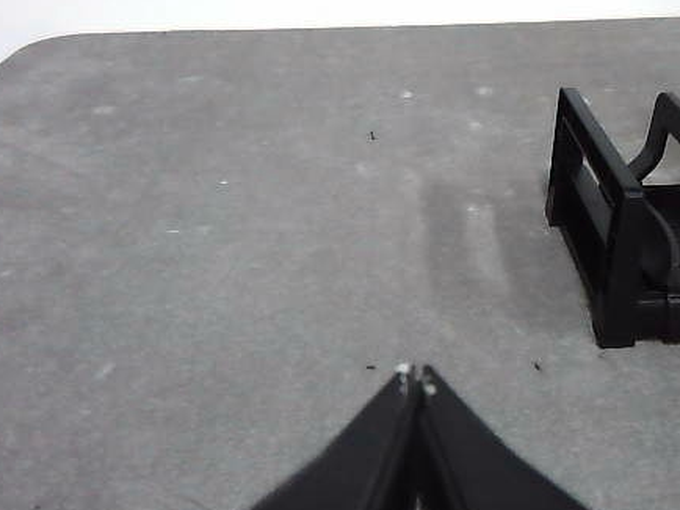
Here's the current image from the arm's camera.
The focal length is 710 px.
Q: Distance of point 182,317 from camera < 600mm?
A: Yes.
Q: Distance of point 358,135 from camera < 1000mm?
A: Yes.
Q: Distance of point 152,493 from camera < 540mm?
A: Yes.
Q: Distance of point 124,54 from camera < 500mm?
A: No.
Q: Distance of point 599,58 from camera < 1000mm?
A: Yes.
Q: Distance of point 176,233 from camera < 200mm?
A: No.
